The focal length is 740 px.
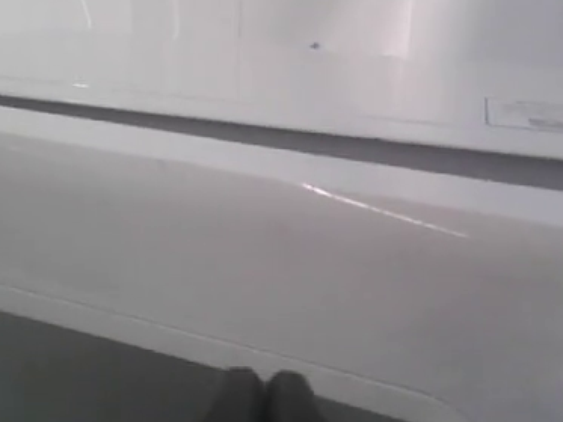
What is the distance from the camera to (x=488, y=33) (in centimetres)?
56.2

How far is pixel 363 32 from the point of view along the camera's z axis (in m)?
0.582

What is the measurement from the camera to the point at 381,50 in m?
0.583

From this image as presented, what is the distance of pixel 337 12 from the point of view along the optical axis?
58.2 centimetres

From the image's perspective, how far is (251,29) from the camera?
0.602m

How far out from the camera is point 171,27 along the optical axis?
0.617 metres

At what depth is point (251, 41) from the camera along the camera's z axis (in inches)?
23.71

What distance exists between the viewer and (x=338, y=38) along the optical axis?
1.928 ft

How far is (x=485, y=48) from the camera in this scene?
1.855 ft
